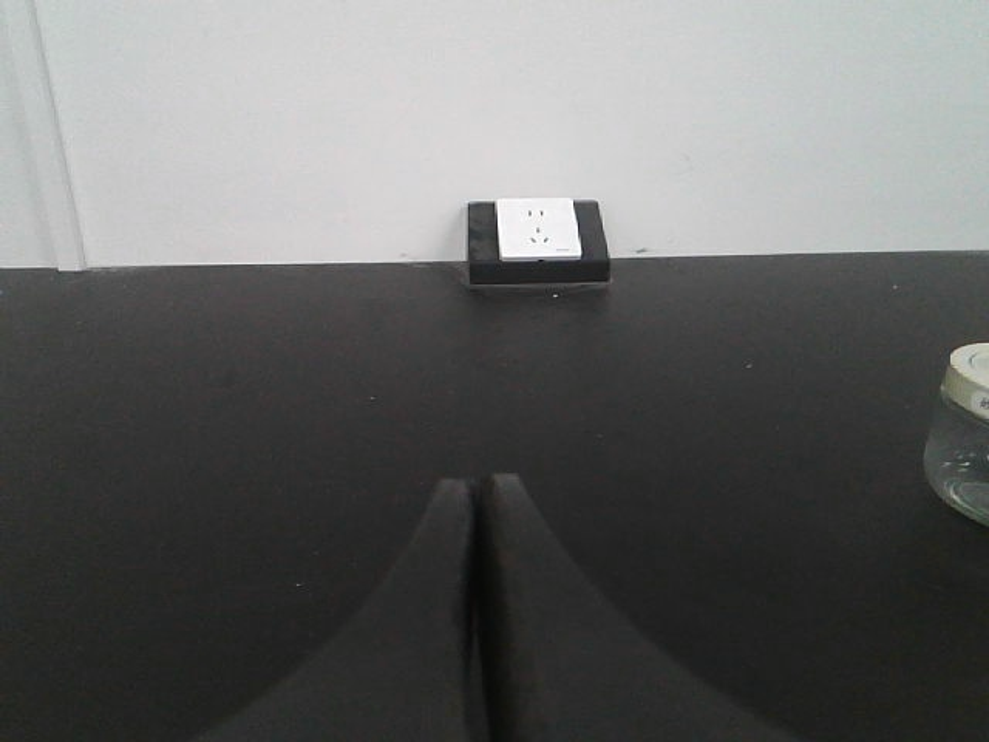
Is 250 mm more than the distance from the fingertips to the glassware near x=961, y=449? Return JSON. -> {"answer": false}
